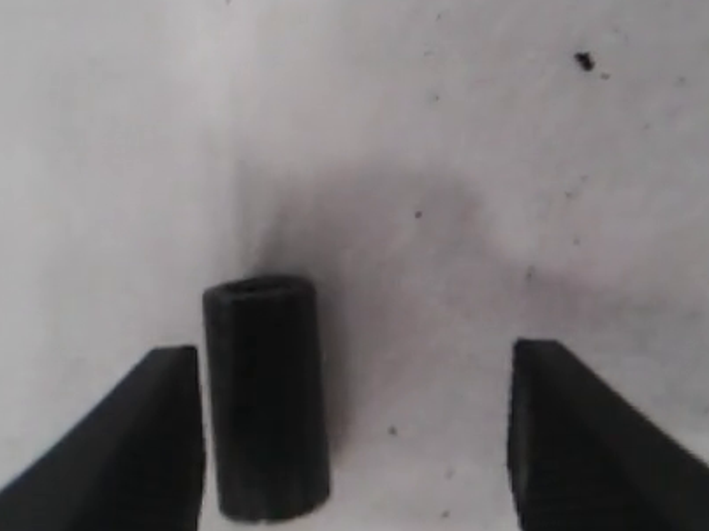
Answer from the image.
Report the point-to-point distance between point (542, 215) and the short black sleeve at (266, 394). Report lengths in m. approx. 0.054 metres
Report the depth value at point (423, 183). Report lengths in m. approx. 0.146 metres
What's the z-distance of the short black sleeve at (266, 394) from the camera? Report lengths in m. approx. 0.133 metres
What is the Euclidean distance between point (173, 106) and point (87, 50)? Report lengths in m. approx. 0.018 metres
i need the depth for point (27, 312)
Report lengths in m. approx. 0.152 metres
